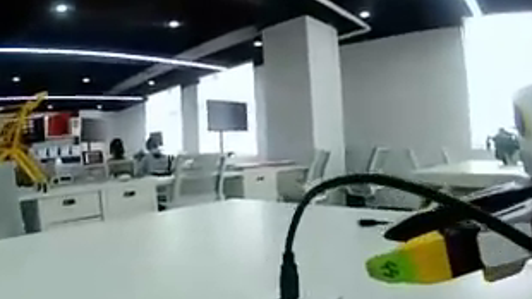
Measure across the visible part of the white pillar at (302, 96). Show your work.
True size ≈ 96.4 cm
Edges: (262, 98), (341, 95)
Apparent size = √((341 − 262)² + (98 − 95)²) = 79 px
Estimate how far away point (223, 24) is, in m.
4.415
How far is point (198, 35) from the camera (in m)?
4.666
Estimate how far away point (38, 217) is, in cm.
174.8
